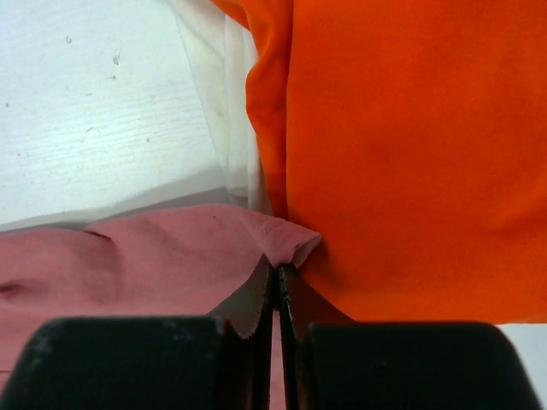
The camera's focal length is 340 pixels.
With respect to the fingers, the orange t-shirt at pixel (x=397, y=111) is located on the right.
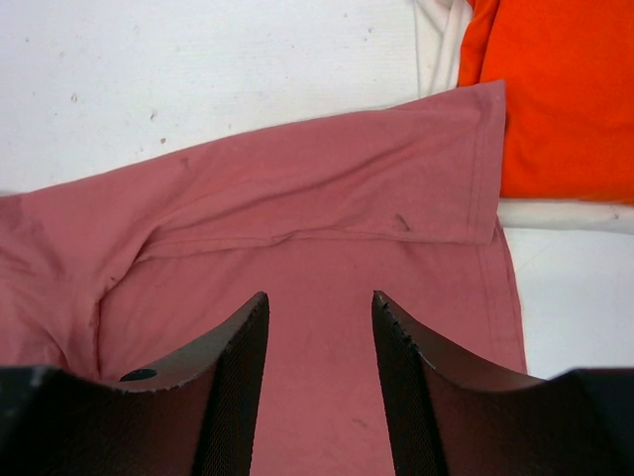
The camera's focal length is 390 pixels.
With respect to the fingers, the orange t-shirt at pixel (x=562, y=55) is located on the right.
